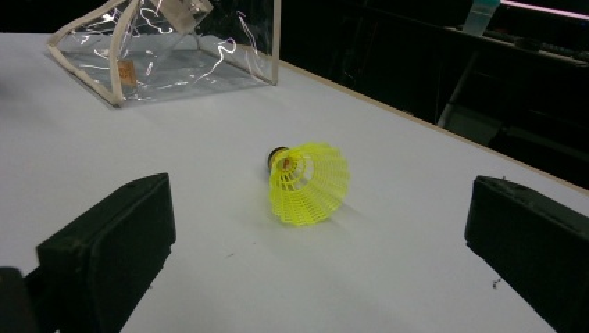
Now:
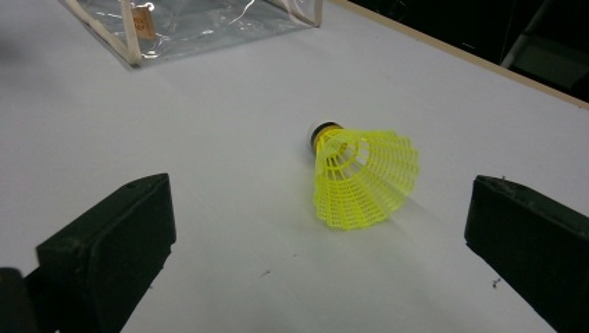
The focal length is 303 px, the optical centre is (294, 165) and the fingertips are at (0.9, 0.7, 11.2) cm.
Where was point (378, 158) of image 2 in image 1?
[320, 172]
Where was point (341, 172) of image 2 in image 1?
[292, 185]
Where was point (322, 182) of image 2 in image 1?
[276, 190]
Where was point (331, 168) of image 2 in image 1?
[284, 182]
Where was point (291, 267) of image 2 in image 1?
[251, 251]
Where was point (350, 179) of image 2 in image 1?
[300, 190]
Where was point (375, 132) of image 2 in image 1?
[314, 147]
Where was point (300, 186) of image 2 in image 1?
[259, 196]
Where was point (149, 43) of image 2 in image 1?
[130, 89]
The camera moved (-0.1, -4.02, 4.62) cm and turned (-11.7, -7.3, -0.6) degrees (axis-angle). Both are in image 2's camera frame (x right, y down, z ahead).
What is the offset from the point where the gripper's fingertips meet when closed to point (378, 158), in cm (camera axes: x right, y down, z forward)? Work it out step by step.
In image 1: (320, 172)
Lens distortion: small
With the camera's turn undone = (320, 172) rotated by (11.7, 7.3, 0.6) degrees = (361, 109)
Parallax in y = 109 − 158 = -49 px
Pixels from centre = 109 − 165 = -56 px
Depth = (focal length × move down − pixels from centre × move ahead) ÷ parallax = (303 × (-4.02) − (-56) × 4.62) ÷ (-49) = (-1218.06 − (-258.72)) ÷ (-49) = -959.34 ÷ (-49) = 19.6 cm
Right of the camera = (x − centre x) × depth ÷ focal length = (378 − 294) × 19.6 ÷ 303 = 5.4 cm
Down from the camera = (y − centre y) × depth ÷ focal length = (158 − 165) × 19.6 ÷ 303 = -0.5 cm
From the fingertips = (right, down, depth) − fingertips = (5.4, -0.5, 19.6) − (0.9, 0.7, 11.2) = (4.5, -1.2, 8.4) cm
Between the fingers? no
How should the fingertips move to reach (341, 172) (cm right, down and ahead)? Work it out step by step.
In image 1: (292, 185)
Lens distortion: small
With the camera's turn undone = (292, 185) rotated by (11.7, 7.3, 0.6) degrees = (331, 123)
Parallax in y = 123 − 172 = -49 px
Pixels from centre = 123 − 165 = -42 px
Depth = (focal length × move down − pixels from centre × move ahead) ÷ parallax = (303 × (-4.02) − (-42) × 4.62) ÷ (-49) = (-1218.06 − (-194.04)) ÷ (-49) = -1024.02 ÷ (-49) = 20.9 cm
Right of the camera = (x − centre x) × depth ÷ focal length = (341 − 294) × 20.9 ÷ 303 = 3.2 cm
Down from the camera = (y − centre y) × depth ÷ focal length = (172 − 165) × 20.9 ÷ 303 = 0.5 cm
From the fingertips = (right, down, depth) − fingertips = (3.2, 0.5, 20.9) − (0.9, 0.7, 11.2) = (2.3, -0.2, 9.7) cm
Between the fingers? no
